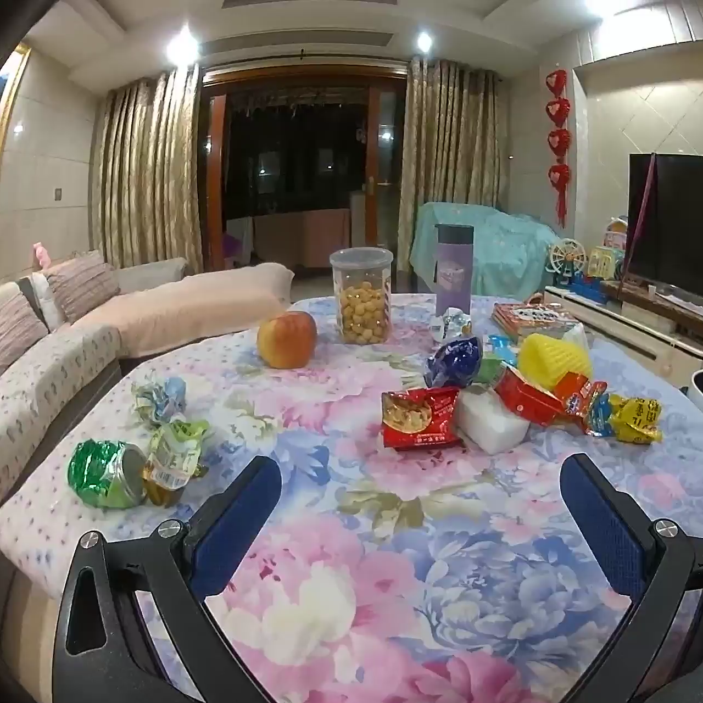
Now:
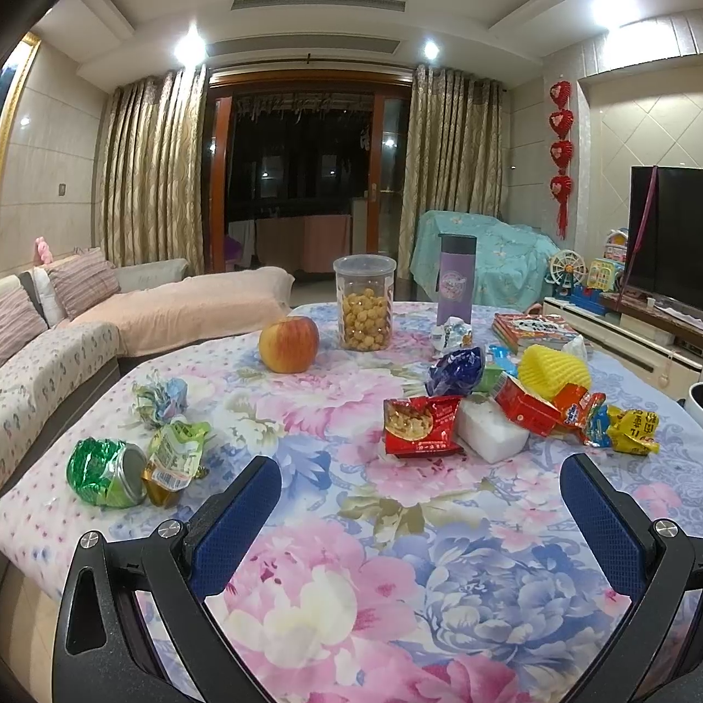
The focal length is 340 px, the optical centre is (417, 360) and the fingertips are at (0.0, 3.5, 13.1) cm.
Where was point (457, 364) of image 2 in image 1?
[455, 355]
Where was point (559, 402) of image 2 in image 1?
[559, 392]
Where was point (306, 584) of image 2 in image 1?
[304, 580]
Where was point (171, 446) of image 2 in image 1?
[170, 445]
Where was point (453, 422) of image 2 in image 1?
[452, 414]
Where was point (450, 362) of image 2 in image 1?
[447, 353]
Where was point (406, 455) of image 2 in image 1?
[405, 448]
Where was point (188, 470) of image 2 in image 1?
[186, 469]
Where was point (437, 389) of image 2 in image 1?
[436, 381]
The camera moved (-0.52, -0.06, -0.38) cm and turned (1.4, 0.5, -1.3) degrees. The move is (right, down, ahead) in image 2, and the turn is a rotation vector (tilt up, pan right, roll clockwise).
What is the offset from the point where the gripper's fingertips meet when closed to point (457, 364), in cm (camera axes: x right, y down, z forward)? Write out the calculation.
In image 1: (455, 355)
Lens distortion: small
With the camera's turn undone = (455, 355) rotated by (-1.4, -0.5, 1.3) degrees = (452, 364)
Disparity in x = 452 − 457 = -5 px, too small to triangulate
Depth ≈ 32.4 cm
Right of the camera = (x − centre x) × depth / focal length = (457 − 417) × 32.4 / 340 = 3.8 cm
Down from the camera = (y − centre y) × depth / focal length = (364 − 360) × 32.4 / 340 = 0.4 cm
Offset = (right, down, depth) − fingertips = (3.8, 0.4, 32.4) − (0.0, 3.5, 13.1) = (3.8, -3.1, 19.3) cm
If I closed now, would that point be between the fingertips? no
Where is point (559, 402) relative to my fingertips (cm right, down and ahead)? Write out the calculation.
In image 1: (559, 392)
Lens distortion: small
With the camera's turn undone = (559, 392) rotated by (-1.4, -0.5, 1.3) degrees = (555, 403)
Disparity in x = 555 − 559 = -4 px, too small to triangulate
Depth ≈ 34.7 cm
Right of the camera ≈ 15.5 cm
Down from the camera ≈ 4.6 cm
Offset = (right, down, depth) − fingertips = (15.5, 4.6, 34.7) − (0.0, 3.5, 13.1) = (15.5, 1.1, 21.6) cm
If I closed now, would that point be between the fingertips? no
